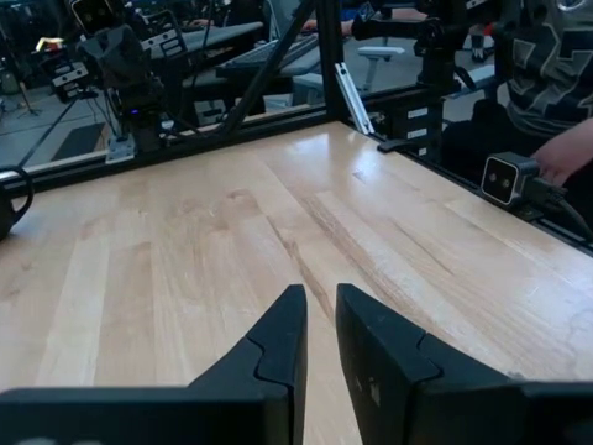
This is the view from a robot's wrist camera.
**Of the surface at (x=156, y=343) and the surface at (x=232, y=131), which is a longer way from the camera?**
the surface at (x=232, y=131)

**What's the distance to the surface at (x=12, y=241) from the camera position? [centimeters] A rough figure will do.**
52 cm

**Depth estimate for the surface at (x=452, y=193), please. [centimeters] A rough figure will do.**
48 cm

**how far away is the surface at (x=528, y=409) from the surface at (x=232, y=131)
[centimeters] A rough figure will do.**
74 cm

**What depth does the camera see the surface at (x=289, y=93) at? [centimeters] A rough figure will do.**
106 cm

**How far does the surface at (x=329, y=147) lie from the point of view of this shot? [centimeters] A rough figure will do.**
66 cm

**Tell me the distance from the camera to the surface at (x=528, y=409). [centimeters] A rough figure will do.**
4 cm

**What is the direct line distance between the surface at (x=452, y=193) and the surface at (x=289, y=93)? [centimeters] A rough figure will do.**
69 cm

